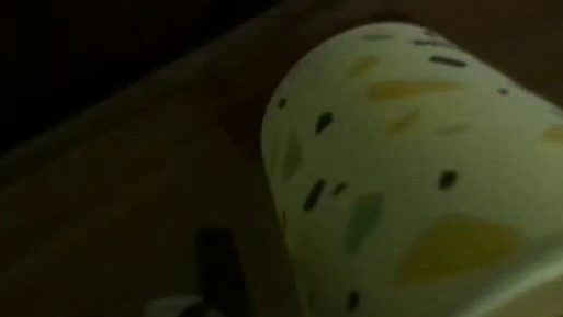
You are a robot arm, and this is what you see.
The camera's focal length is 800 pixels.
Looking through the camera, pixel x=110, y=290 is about 229 millimeters away.
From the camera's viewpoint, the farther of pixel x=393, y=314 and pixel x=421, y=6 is pixel x=421, y=6.
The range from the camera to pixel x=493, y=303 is 121 millimeters.
